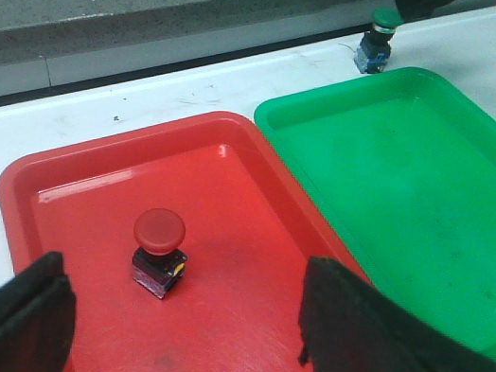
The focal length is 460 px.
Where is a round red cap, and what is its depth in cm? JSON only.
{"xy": [158, 227], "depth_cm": 34.0}
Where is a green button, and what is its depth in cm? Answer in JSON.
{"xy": [385, 17], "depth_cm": 59.6}
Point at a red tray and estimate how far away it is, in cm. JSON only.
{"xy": [203, 358], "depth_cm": 35.5}
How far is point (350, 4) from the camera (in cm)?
62.2
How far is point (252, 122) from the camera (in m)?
0.494
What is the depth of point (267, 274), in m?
0.407
